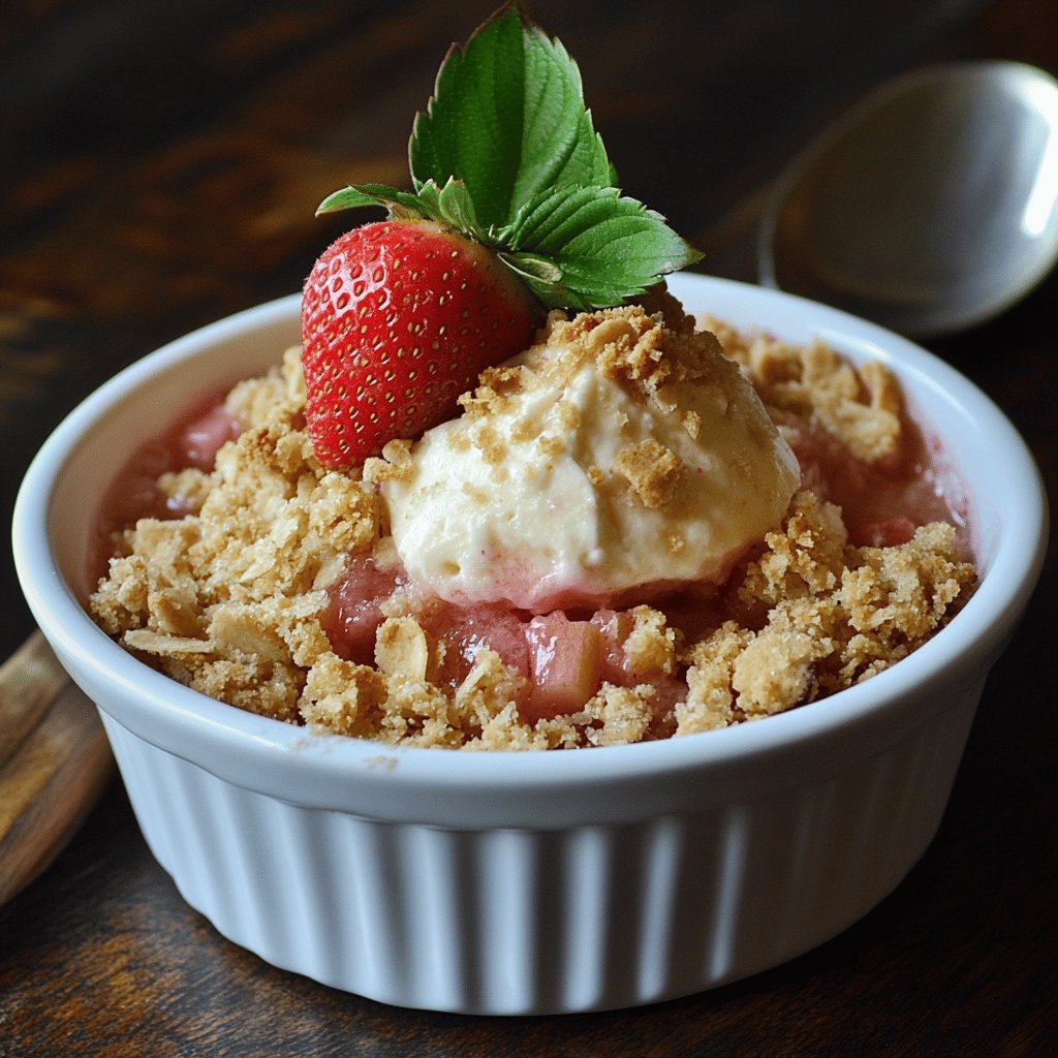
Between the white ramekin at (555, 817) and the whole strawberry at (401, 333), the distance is 0.062m.
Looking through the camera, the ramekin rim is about 0.234m away.
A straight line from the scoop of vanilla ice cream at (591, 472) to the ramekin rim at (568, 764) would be 0.039m long.
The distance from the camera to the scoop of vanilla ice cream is 0.255m.
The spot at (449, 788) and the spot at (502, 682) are 0.020m apart.
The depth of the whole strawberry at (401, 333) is 0.261m.
